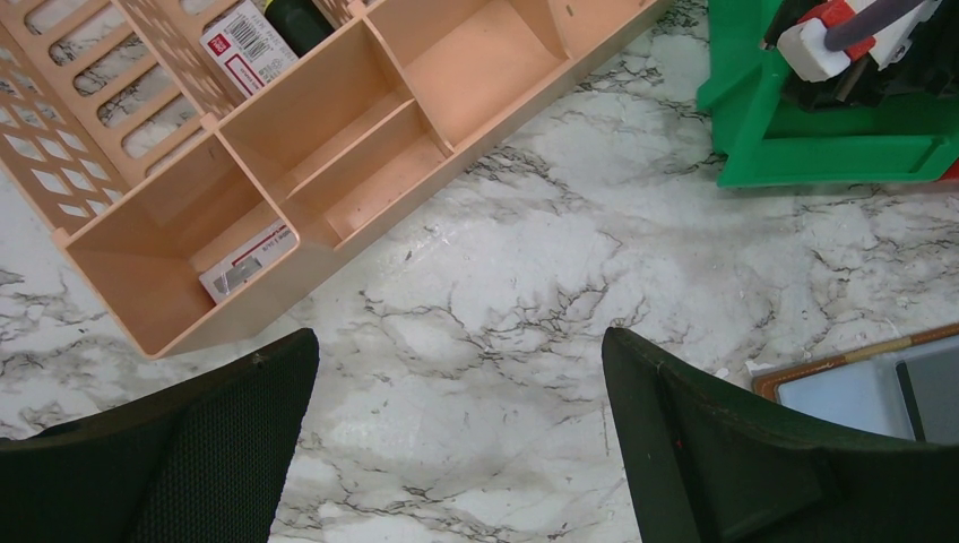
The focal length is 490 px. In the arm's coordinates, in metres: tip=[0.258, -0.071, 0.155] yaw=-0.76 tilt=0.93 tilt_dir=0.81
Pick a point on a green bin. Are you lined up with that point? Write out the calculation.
Green bin: at (887, 144)
Where the gripper would land, going straight down: (470, 321)
Offset right in the picture ≈ 0.218 m
Offset up in the picture ≈ 0.093 m
Picture right, in the arm's axes = (cos(yaw), sin(yaw)) = (cos(-0.76), sin(-0.76)) = (0.725, -0.689)
Picture up, in the arm's axes = (-sin(yaw), cos(yaw)) = (0.689, 0.725)
Move = offset right × picture right + offset up × picture up = 0.218 × (0.725, -0.689) + 0.093 × (0.689, 0.725) = (0.222, -0.083) m
Goal = tip + move = (0.258, -0.071) + (0.222, -0.083) = (0.480, -0.154) m
Distance to move = √(0.222² + (-0.083)²) = 0.237 m
Lined up (within 0.02 m)? 0.237 ≥ 0.02, so no
